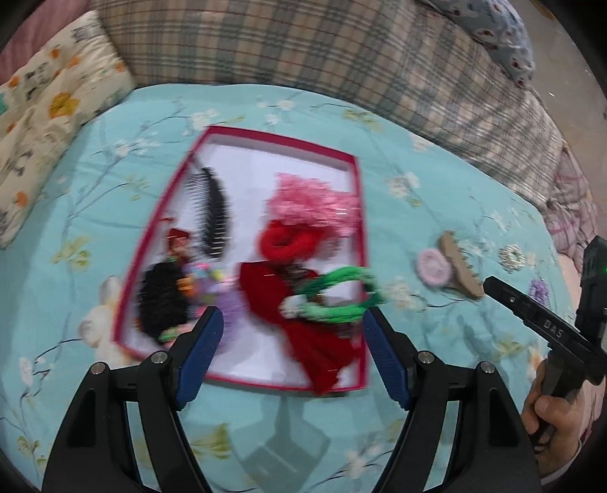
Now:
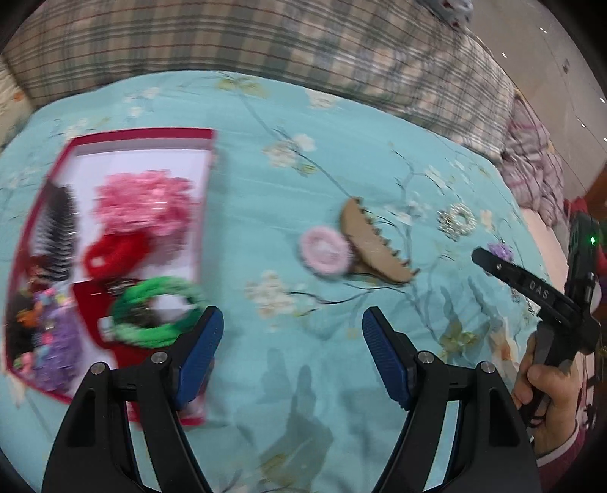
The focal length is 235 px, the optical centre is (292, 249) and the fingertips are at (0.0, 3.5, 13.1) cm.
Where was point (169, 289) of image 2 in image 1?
[362, 276]
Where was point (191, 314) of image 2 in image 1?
[371, 298]
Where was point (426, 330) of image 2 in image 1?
[489, 335]
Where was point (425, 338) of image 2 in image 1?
[488, 341]
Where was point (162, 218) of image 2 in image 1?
[342, 222]
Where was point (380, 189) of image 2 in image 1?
[463, 226]
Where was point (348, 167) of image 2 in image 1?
[442, 205]
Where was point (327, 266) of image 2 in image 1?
[434, 279]
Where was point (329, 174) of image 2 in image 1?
[430, 209]
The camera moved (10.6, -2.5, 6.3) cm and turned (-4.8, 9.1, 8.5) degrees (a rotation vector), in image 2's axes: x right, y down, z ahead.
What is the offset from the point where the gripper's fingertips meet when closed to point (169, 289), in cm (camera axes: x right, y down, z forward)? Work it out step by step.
Match in image 1: (362, 276)
Lens distortion: too large to triangulate
Depth by eye ~ 13.5 cm
Right of the camera ~ -7.9 cm
Down from the camera ~ 2.6 cm
From the fingertips = (right, down, depth) - fingertips = (-7.9, 2.6, 13.5) - (0.0, 3.5, 13.1) = (-7.9, -0.9, 0.4) cm
Would closing now pinch that exact spot? no
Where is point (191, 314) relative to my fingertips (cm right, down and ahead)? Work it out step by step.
Match in image 1: (371, 298)
Lens distortion: too large to triangulate
Depth by eye ~ 13.8 cm
Right of the camera ~ -6.5 cm
Down from the camera ~ 4.2 cm
From the fingertips = (right, down, depth) - fingertips = (-6.5, 4.2, 13.8) - (0.0, 3.5, 13.1) = (-6.5, 0.7, 0.7) cm
Would closing now pinch that exact spot? no
